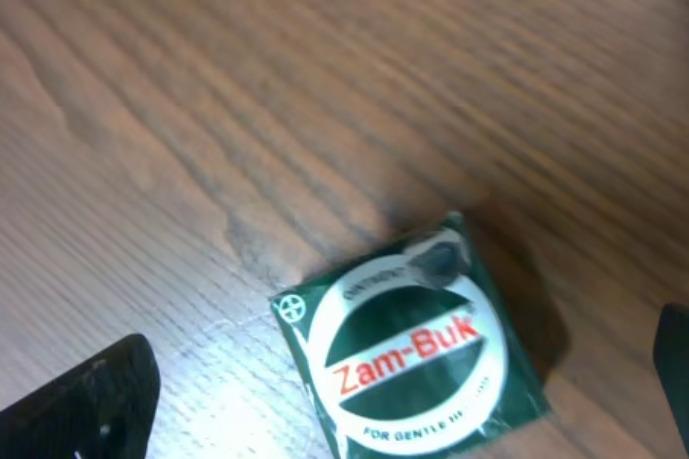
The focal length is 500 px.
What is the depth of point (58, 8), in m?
0.198
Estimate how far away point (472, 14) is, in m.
0.172
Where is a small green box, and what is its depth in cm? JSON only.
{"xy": [417, 374], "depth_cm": 13.8}
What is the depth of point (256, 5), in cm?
18.5
